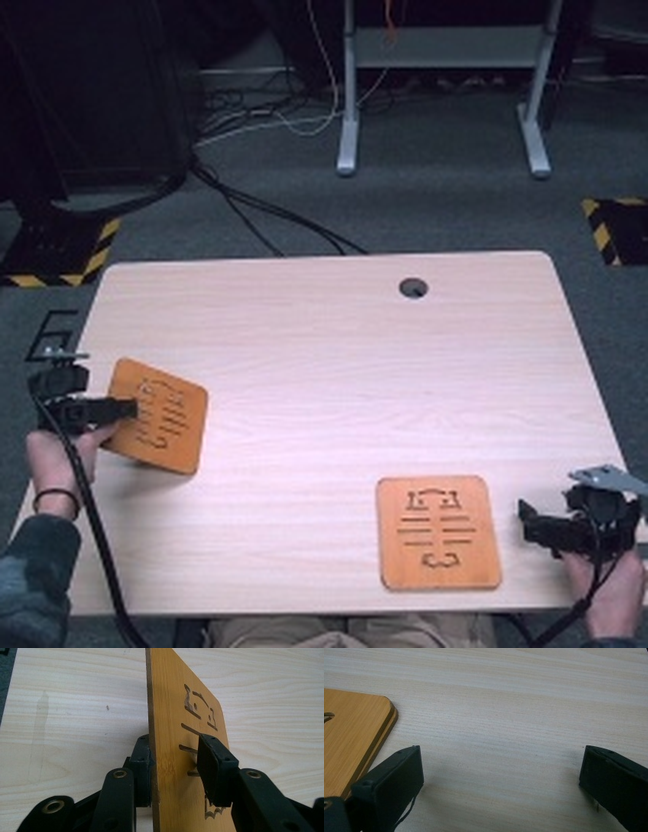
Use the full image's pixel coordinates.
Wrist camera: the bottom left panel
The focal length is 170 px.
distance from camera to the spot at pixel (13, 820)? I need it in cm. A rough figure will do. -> 13 centimeters
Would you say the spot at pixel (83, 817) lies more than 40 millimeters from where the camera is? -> yes
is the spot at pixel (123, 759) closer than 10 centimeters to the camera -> no
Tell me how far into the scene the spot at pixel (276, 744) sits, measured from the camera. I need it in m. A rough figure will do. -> 0.22 meters
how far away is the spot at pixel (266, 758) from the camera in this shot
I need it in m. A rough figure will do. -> 0.21 meters
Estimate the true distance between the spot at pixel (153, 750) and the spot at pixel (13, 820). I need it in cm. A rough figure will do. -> 14 centimeters
